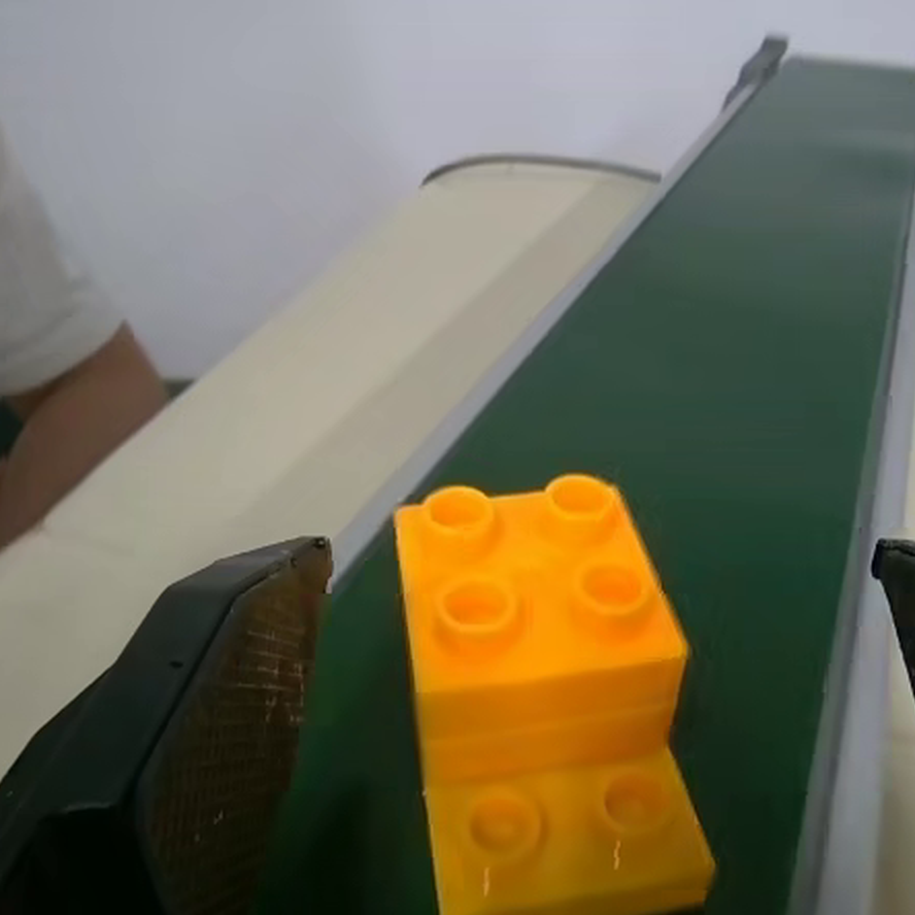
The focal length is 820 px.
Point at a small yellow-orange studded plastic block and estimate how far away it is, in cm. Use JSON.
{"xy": [582, 845], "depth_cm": 9.1}
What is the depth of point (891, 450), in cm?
16.3
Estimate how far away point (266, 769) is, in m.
0.08
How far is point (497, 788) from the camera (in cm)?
9.4
